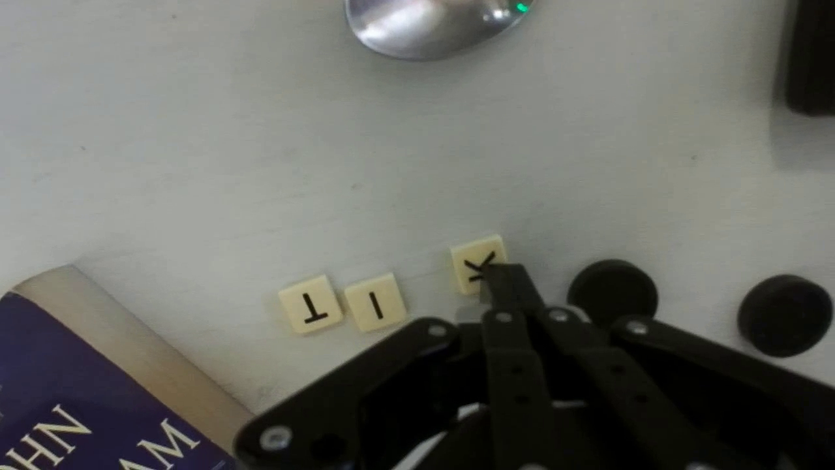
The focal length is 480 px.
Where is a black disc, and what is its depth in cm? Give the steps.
Pixel: (612, 290)
Edges: (568, 303), (653, 282)
Apparent size = √((653 − 568)² + (303 − 282)²) = 88 px
Physical size ≈ 3.1 cm
Distance from the camera = focal length × physical size ÷ apparent size = 480 × 3.1 ÷ 88 = 16.9 cm
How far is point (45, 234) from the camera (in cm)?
16.6
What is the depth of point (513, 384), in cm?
9.3
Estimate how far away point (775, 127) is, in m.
0.161
